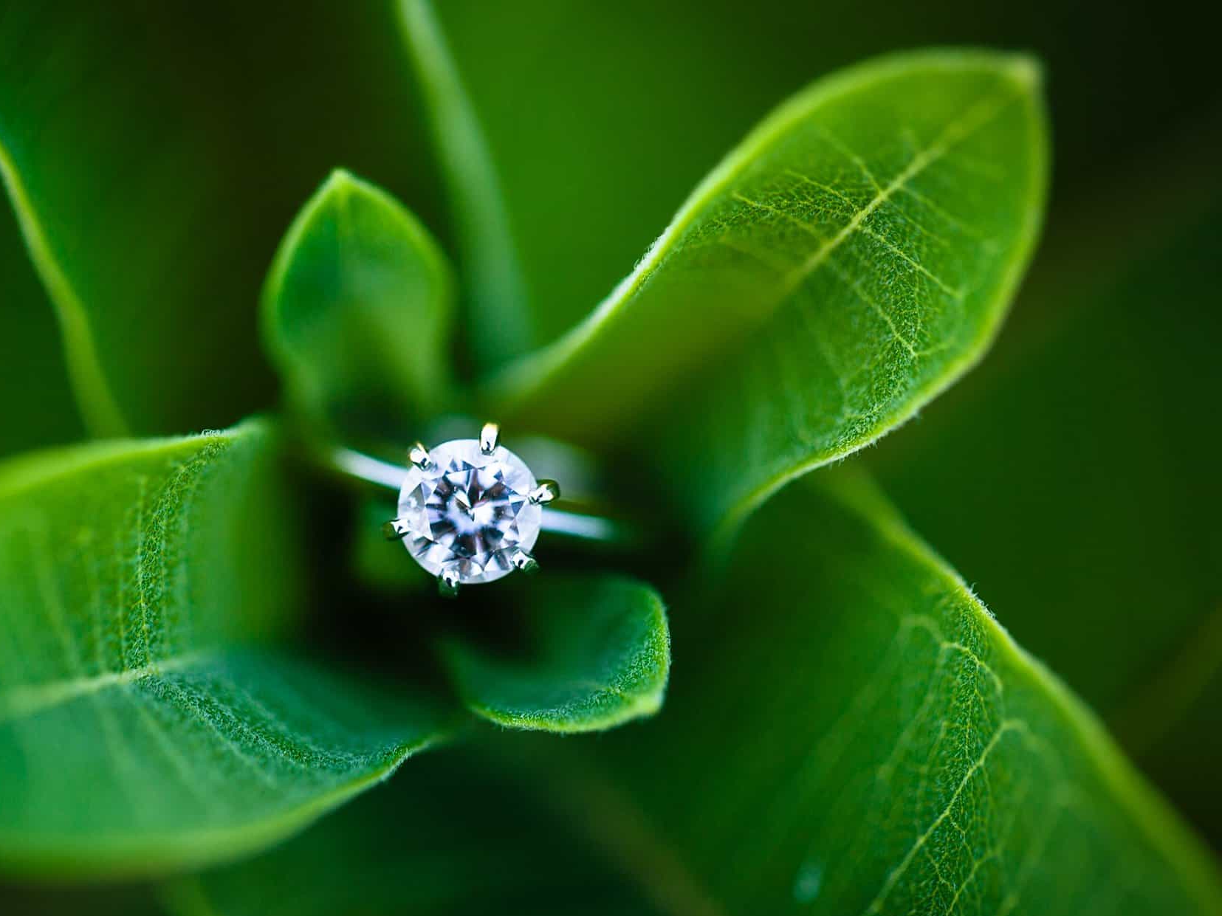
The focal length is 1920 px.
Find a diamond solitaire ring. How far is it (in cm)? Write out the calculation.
Pixel: (471, 508)
Edge pixels: (331, 463), (616, 538)
Apparent size = sqrt((616 - 331)**2 + (538 - 463)**2) = 295 px
Real size ~ 1.4 cm
Distance from the camera = focal length * real size / apparent size = 1920 * 1.4 / 295 = 9.1 cm
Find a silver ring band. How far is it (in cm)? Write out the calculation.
Pixel: (546, 523)
Edge pixels: (325, 460), (628, 538)
Apparent size = sqrt((628 - 325)**2 + (538 - 460)**2) = 313 px
Real size ~ 1.5 cm
Distance from the camera = focal length * real size / apparent size = 1920 * 1.5 / 313 = 9.2 cm
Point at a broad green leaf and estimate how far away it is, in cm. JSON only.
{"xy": [90, 668], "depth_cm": 7.6}
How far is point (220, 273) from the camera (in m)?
0.099
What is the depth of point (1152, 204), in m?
0.121
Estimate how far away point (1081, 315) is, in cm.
11.8
